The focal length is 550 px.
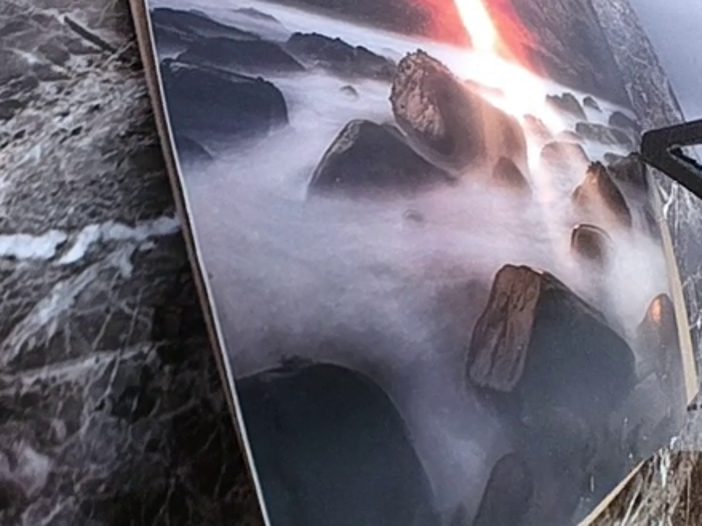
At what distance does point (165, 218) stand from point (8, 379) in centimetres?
5.2

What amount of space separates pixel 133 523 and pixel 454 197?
12.4 centimetres

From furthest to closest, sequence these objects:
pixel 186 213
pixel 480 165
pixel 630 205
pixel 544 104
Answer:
pixel 630 205
pixel 544 104
pixel 480 165
pixel 186 213

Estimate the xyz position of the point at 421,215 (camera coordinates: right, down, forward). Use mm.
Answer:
(20, -13, 152)

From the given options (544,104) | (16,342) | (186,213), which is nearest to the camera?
(16,342)

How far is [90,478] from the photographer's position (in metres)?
0.100

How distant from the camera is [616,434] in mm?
206

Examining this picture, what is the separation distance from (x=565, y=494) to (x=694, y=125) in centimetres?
19.4

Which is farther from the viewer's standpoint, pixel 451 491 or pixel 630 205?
pixel 630 205

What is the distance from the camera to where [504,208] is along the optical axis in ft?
0.586

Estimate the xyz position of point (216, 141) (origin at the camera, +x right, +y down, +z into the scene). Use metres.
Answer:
(-0.030, -0.028, 0.122)

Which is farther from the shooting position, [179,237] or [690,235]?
[690,235]

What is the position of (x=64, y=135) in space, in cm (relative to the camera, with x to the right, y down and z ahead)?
(-6.5, -3.1, 11.2)

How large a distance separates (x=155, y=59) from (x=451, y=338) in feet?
0.350

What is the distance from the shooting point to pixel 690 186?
25.5cm

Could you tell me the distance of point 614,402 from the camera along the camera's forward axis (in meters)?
0.205

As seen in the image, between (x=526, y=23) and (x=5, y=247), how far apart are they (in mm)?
241

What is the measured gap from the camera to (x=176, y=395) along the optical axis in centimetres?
11.6

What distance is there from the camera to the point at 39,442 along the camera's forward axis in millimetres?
95

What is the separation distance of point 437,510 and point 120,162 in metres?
0.118

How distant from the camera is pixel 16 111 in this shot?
0.347ft

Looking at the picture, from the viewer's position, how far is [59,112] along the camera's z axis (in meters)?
0.112
